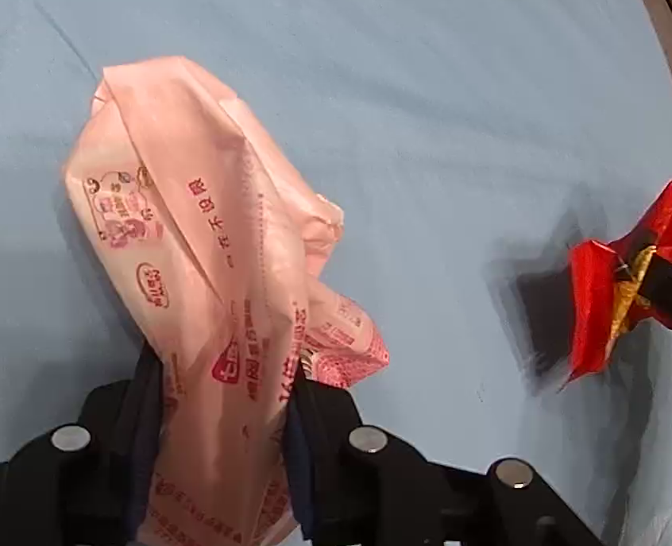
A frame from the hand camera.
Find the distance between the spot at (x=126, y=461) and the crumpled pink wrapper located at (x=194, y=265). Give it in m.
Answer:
0.049
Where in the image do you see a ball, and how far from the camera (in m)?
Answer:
not found
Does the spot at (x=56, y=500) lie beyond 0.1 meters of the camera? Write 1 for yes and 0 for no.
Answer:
0
